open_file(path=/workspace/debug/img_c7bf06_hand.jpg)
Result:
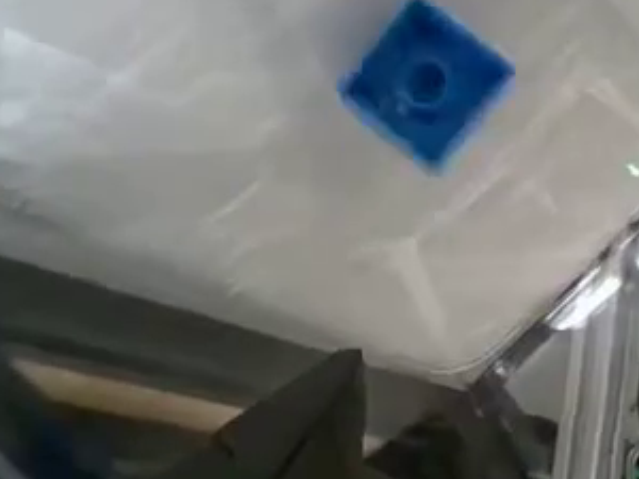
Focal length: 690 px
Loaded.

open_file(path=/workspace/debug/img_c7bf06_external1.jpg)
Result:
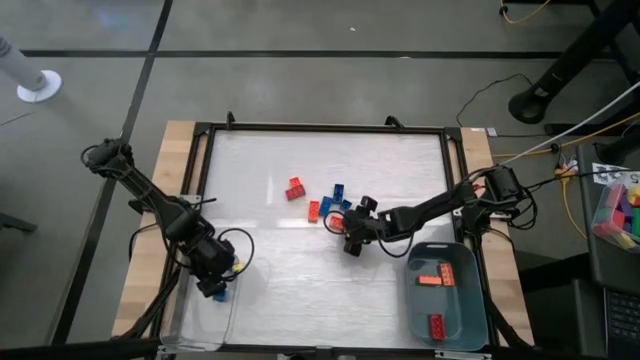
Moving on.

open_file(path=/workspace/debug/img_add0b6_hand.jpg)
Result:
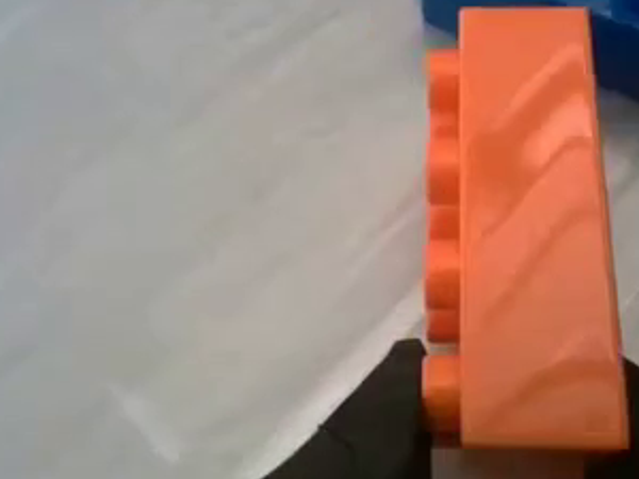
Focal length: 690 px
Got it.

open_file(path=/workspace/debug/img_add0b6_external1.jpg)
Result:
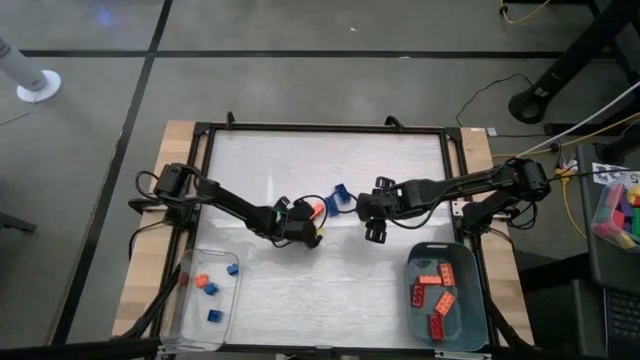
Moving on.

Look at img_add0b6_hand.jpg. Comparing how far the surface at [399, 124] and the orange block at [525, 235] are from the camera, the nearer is the orange block at [525, 235].
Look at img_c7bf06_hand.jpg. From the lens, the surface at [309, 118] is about 8.4 in away.
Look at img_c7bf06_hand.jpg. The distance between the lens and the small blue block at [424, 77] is 7.4 in.
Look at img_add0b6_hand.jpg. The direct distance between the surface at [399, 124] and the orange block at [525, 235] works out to 2.4 in.
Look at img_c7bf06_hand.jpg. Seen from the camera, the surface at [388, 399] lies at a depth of 11.8 in.
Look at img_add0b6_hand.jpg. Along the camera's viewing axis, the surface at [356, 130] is 5.5 in out.
